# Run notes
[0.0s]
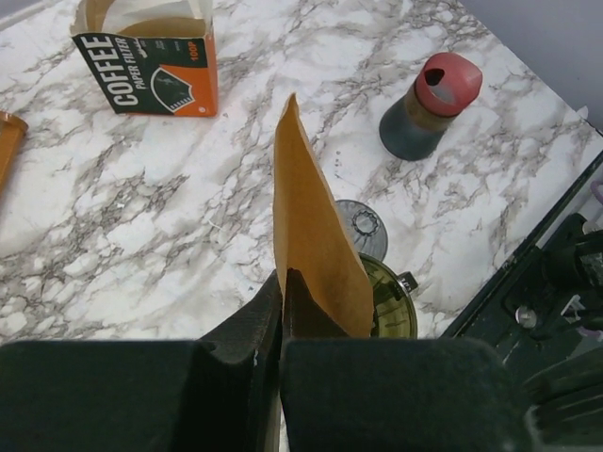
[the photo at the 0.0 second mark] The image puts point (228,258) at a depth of 47 centimetres.
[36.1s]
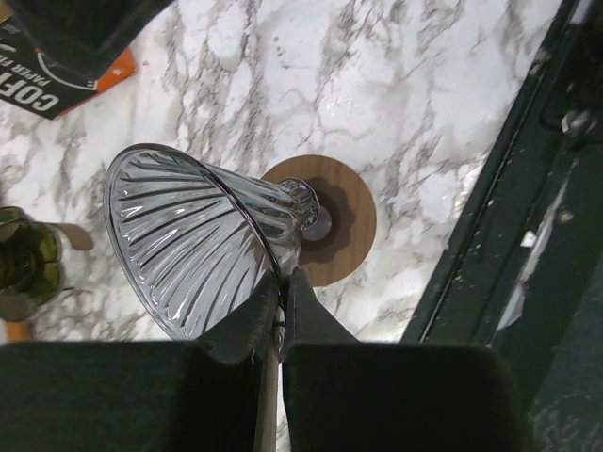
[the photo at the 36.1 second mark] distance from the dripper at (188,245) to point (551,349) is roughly 39 centimetres
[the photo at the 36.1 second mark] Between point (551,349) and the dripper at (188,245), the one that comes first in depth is the dripper at (188,245).
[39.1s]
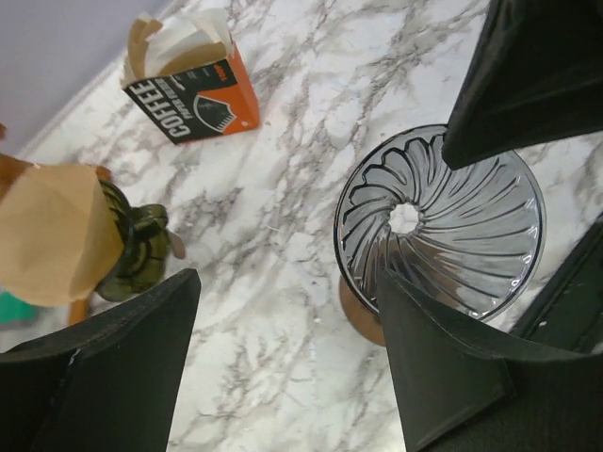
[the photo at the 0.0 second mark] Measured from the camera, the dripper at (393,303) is 28 centimetres away.
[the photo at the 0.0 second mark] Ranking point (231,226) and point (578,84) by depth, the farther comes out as point (578,84).
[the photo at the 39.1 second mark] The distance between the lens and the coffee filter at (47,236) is 29 centimetres.
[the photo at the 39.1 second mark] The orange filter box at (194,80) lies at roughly 44 centimetres from the camera.
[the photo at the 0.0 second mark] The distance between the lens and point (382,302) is 29 centimetres.
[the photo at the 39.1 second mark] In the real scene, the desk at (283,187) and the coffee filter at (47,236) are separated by 29 centimetres, point to point.
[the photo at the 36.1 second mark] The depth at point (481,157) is 40 centimetres.
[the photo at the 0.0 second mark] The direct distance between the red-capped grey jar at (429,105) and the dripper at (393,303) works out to 27 centimetres.
